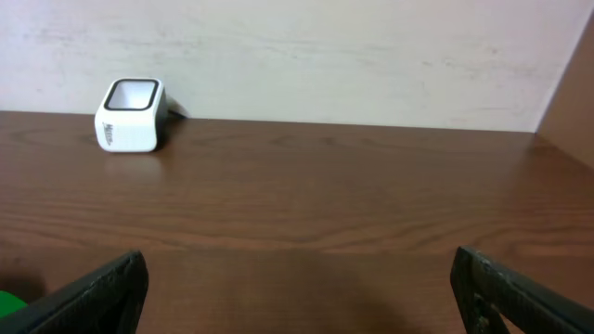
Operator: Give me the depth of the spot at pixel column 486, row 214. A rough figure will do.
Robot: 16 inches
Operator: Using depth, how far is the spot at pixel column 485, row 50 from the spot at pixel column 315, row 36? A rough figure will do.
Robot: 13 inches
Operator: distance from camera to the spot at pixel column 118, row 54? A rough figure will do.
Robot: 21 inches
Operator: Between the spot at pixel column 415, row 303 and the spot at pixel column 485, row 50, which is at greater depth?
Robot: The spot at pixel column 485, row 50
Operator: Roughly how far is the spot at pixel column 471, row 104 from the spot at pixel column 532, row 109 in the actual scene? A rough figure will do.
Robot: 5 inches
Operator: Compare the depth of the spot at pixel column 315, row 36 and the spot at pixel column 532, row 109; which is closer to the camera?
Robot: The spot at pixel column 315, row 36
